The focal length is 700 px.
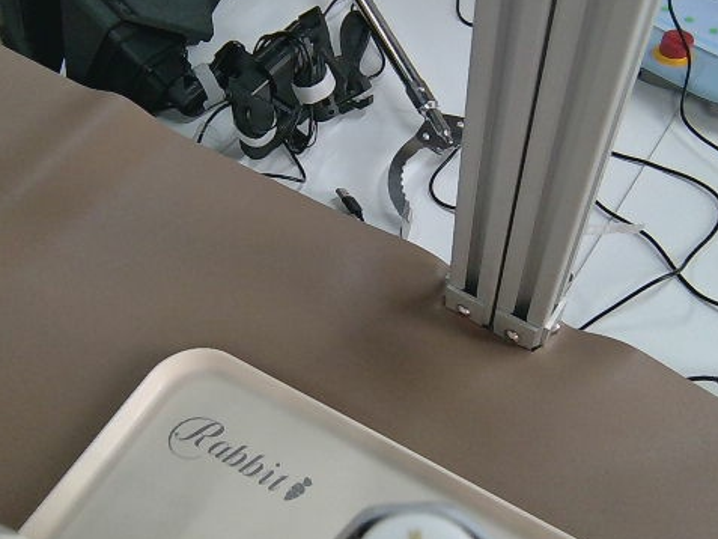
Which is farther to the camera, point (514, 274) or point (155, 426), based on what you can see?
point (155, 426)

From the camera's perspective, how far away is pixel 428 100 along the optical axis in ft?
2.205

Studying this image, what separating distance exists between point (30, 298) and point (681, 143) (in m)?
0.570

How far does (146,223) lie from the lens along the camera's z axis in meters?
0.497

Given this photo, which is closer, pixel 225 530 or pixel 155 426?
pixel 225 530

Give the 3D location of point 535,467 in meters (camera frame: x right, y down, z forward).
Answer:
(0.095, 0.107, 0.376)

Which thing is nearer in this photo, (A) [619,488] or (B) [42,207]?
(A) [619,488]

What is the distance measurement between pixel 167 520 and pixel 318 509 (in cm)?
8.1

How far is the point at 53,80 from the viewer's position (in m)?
0.598

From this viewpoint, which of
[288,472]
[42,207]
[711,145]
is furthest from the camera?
[711,145]

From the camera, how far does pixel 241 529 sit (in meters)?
0.365

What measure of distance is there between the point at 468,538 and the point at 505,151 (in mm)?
196

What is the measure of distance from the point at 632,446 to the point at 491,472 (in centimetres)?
7.9

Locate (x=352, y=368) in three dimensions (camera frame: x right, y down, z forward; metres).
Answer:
(-0.004, 0.059, 0.418)

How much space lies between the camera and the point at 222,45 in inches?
30.68

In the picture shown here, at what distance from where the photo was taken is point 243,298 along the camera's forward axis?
1.486 ft

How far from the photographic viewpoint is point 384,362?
16.51 inches

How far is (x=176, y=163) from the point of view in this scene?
0.530m

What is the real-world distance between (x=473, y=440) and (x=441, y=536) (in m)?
0.233

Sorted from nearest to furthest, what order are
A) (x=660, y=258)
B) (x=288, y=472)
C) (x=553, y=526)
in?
(x=553, y=526)
(x=288, y=472)
(x=660, y=258)

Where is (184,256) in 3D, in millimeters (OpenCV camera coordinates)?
(-120, -9, 477)

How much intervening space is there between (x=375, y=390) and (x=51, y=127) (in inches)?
13.92

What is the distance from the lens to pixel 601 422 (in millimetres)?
389
